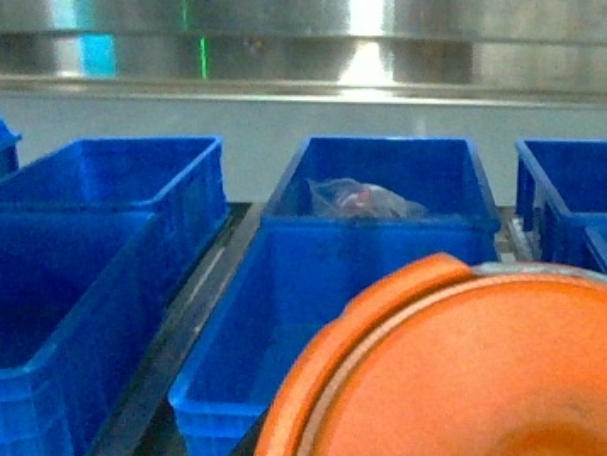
When you look at this photo, can you tell me which of the two, the point at (x=56, y=409) or the point at (x=203, y=189), is positioned farther away from the camera that took it? -> point at (x=203, y=189)
Checking: how far is the point at (x=170, y=322) from my camera right now? Measure in inches. A rough figure will do. Digits only. -> 42
Does the point at (x=228, y=438) lie beyond 40 inches of the camera? -> No
Depth reading at the point at (x=116, y=351)? Measure in inches. A rough figure will do. Digits only. -> 34
distance from the point at (x=56, y=409) to the point at (x=203, y=189)? Measure in inches. A rough figure will do. Digits only. -> 25
Depth comparison between the point at (x=560, y=189) and the point at (x=80, y=402): which is farther? -> point at (x=560, y=189)
Roughly how far is the point at (x=170, y=322) from the point at (x=80, y=402) in the actual scene? Measure in inches. A rough figure will do. Digits only. -> 13
